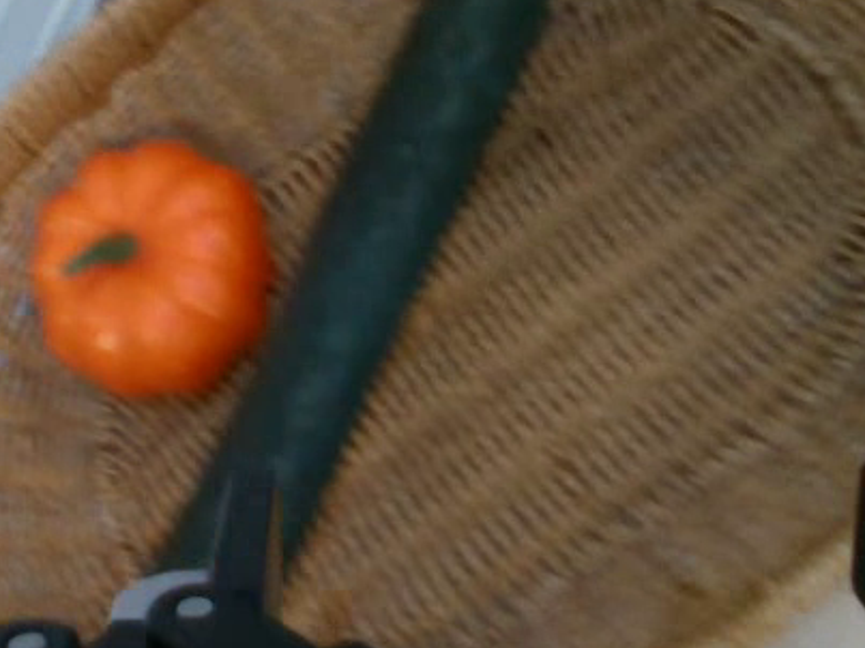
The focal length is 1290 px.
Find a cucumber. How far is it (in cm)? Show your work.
Position in the image: (473, 35)
Edge pixels: (322, 215), (428, 265)
Size in the image = √((428 − 322)² + (265 − 215)²) = 117 px
Physical size ≈ 3.6 cm
Depth = focal length × physical size ÷ size in the image = 1290 × 3.6 ÷ 117 = 39.7 cm
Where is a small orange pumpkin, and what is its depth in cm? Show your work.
Position in the image: (153, 258)
Edge pixels: (151, 142), (151, 393)
Size in the image = 393 − 142 = 251 px
Physical size ≈ 8.1 cm
Depth = focal length × physical size ÷ size in the image = 1290 × 8.1 ÷ 251 = 41.6 cm
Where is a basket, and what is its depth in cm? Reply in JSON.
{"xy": [715, 286], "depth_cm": 38.5}
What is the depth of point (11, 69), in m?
0.556
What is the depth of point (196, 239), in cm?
40.2
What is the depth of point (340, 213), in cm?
39.0
